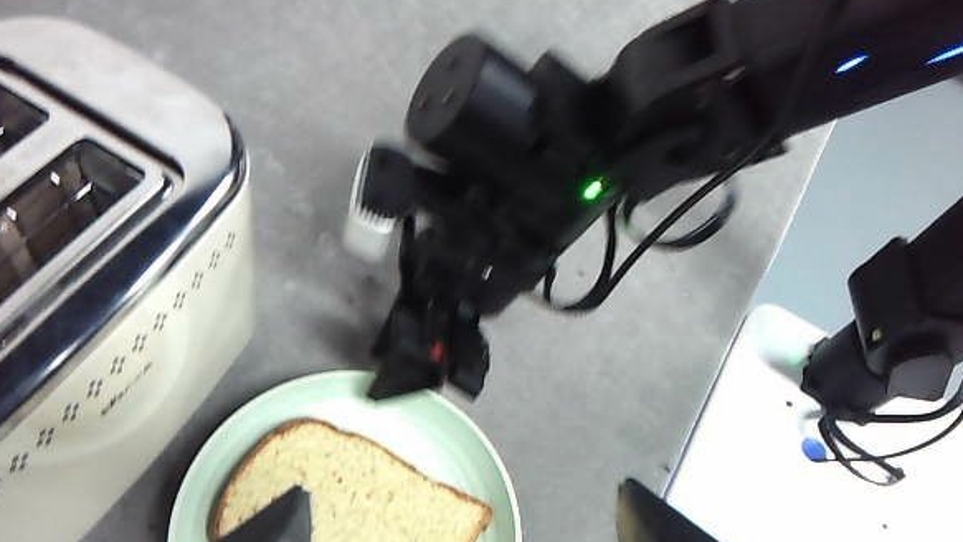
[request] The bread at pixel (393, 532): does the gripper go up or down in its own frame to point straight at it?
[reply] Down.
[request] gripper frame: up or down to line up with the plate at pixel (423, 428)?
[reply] Down.
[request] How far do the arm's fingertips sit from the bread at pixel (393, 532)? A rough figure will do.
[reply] Approximately 35 cm.
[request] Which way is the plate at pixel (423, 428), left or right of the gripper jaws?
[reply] Left.
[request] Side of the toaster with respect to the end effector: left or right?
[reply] Left.
